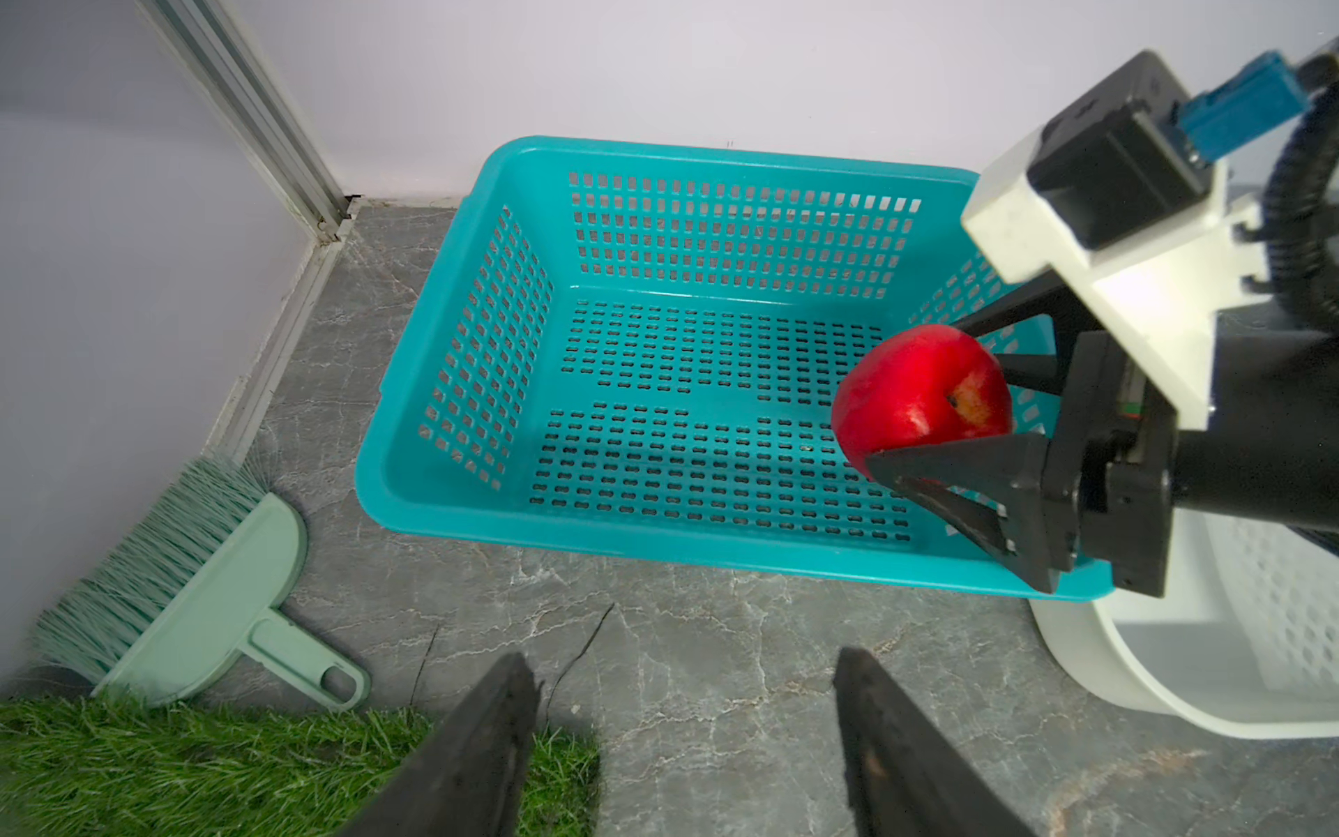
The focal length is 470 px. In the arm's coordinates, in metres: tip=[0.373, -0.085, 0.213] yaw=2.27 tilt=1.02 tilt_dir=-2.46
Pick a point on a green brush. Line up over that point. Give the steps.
Green brush: at (180, 580)
Going straight down, the gripper lands at: (661, 706)
Gap right in the image ≈ -0.292 m
Gap up in the image ≈ 0.060 m
Image right, in the arm's axes = (cos(yaw), sin(yaw)) = (cos(2.27), sin(2.27)) = (-0.644, 0.765)
Image up, in the arm's axes = (-sin(yaw), cos(yaw)) = (-0.765, -0.644)
Move = gap right · image right + gap up · image up = -0.292 · (-0.644, 0.765) + 0.060 · (-0.765, -0.644) = (0.142, -0.262) m
Goal = tip + move = (0.373, -0.085) + (0.142, -0.262) = (0.515, -0.347) m
Distance to move = √(0.142² + (-0.262)²) = 0.298 m
Lined up to begin with (within 0.02 m)? 0.298 ≥ 0.02, so no
